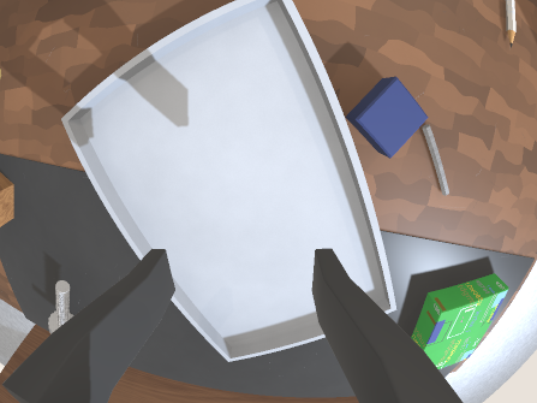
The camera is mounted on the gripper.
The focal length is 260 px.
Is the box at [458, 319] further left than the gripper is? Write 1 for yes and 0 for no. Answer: 0
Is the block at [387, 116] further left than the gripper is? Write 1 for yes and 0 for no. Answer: 0
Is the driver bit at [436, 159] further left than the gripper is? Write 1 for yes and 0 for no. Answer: 0
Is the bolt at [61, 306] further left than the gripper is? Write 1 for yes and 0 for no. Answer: 1
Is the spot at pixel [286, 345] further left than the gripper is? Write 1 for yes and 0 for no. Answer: 0
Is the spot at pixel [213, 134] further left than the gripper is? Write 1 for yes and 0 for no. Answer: 1
